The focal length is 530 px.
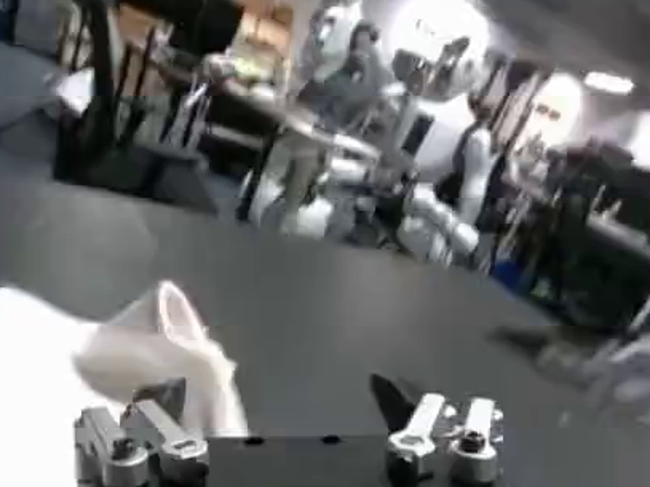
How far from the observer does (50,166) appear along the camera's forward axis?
9.138 feet

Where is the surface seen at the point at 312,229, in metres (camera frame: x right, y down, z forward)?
(-0.087, -0.085, 3.231)

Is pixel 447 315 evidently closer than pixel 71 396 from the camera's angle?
No

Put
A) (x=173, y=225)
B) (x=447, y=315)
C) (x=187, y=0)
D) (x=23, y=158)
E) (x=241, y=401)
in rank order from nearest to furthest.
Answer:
(x=241, y=401), (x=173, y=225), (x=447, y=315), (x=187, y=0), (x=23, y=158)

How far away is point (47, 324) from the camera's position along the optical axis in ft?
0.986

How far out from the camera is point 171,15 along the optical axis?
215.6 centimetres

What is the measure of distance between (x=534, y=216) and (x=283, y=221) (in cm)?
263.1

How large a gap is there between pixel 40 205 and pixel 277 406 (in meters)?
0.304

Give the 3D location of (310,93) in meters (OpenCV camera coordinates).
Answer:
(-0.066, -0.615, 2.196)

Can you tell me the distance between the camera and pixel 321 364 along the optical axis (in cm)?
42.6

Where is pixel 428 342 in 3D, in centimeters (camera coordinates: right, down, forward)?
(10.4, 10.1, 55.1)

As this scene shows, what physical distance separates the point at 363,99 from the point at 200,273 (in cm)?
164.7

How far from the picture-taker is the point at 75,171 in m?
1.526

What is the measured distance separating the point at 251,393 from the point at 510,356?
355 millimetres

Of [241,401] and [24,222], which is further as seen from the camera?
[24,222]

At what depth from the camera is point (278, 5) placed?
7.006 meters

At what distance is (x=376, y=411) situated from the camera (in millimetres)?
399

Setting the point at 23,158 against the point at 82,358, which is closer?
the point at 82,358

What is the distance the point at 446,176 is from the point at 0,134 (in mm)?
2542

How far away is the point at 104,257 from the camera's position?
1.420 feet

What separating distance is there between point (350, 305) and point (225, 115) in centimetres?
370.5

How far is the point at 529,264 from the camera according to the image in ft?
13.500

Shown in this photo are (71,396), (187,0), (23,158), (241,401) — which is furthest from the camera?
(23,158)
